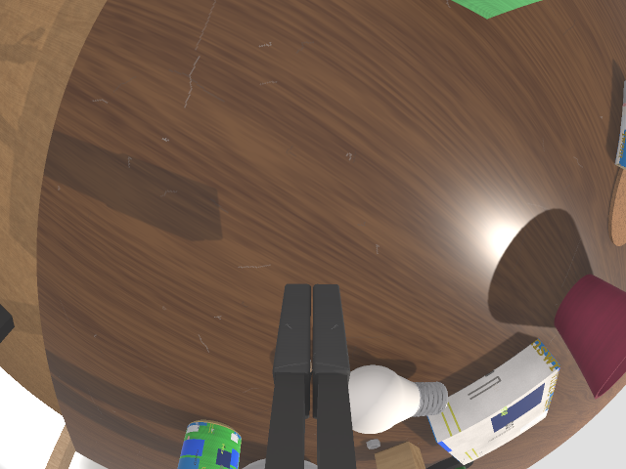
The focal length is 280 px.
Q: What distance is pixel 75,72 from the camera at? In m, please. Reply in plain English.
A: About 0.085 metres from the camera.
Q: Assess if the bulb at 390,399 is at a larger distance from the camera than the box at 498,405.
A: nope
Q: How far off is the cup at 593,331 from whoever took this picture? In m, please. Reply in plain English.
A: Its depth is about 0.123 metres.
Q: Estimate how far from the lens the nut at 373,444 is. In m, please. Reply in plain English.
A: Around 0.223 metres.
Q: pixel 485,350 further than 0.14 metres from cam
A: yep
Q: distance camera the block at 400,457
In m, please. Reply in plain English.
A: Close to 0.226 metres.
